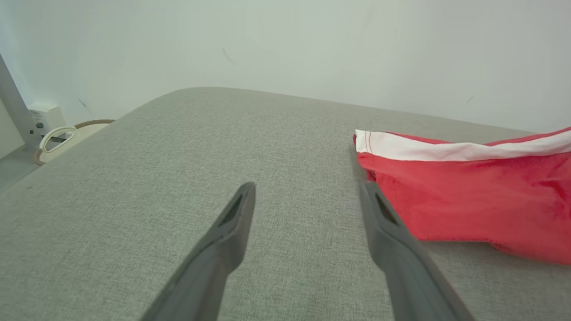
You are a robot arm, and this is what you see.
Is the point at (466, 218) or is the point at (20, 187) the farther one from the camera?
That would be the point at (20, 187).

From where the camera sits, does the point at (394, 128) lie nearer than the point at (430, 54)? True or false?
True

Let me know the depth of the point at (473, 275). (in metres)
The point at (473, 275) sits about 0.173 meters away.

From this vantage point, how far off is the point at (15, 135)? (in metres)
I'd estimate 0.724 meters.

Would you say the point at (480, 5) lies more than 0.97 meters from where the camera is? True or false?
False

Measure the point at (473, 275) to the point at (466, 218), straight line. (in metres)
Just about 0.040 meters.

